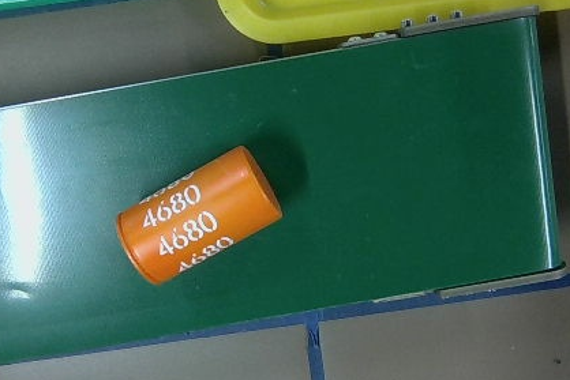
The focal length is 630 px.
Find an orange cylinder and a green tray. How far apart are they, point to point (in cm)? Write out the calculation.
Orange cylinder: pixel (220, 203), depth ≈ 34.4 cm
Green tray: pixel (402, 153), depth ≈ 37.1 cm
Gap in the image plane ≈ 10.8 cm
Depth gap = 37.1 - 34.4 = 2.7 cm
Total distance = √(gap in the image plane² + depth gap²) = √(10.8² + 2.7²) = 11.1 cm
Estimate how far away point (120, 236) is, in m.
0.35
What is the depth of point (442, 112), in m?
0.37
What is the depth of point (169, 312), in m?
0.39
